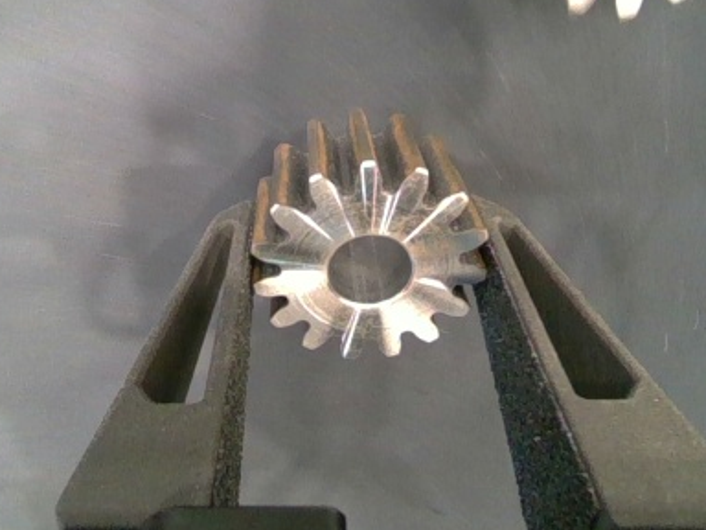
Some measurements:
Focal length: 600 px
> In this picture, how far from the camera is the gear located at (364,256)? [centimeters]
about 10.4 cm
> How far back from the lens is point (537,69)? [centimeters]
about 14.5 cm
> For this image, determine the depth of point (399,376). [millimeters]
about 188 mm
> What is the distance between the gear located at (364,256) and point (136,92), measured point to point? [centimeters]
about 7.7 cm
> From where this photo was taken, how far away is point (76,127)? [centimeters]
about 14.3 cm
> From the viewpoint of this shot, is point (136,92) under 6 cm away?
no
